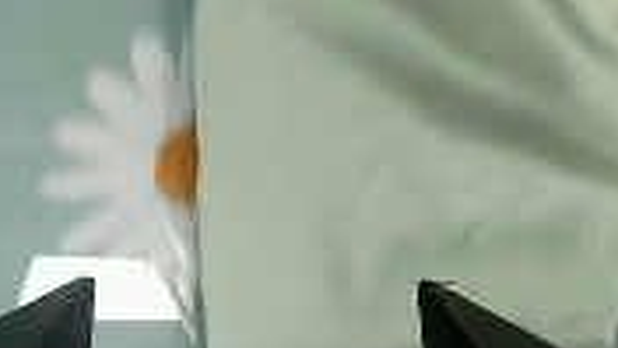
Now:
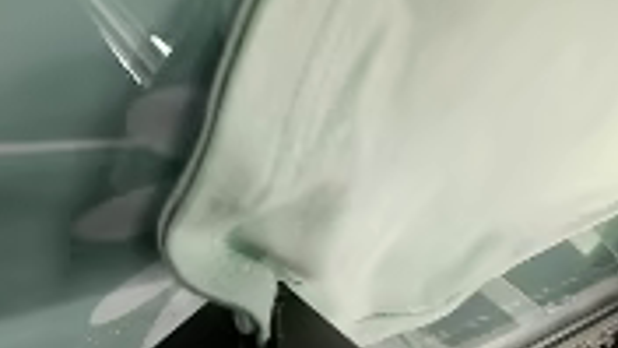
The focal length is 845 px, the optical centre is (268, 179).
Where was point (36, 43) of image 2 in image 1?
out of view
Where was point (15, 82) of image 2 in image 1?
out of view
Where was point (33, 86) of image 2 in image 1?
out of view
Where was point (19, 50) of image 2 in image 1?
out of view
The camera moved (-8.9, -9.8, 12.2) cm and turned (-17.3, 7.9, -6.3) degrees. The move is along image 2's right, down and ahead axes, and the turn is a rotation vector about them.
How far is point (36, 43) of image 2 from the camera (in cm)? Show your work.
In image 1: out of view, so can't triangulate
Depth ≈ 9.4 cm
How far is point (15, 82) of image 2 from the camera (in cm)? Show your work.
In image 1: out of view, so can't triangulate
Depth ≈ 9.6 cm
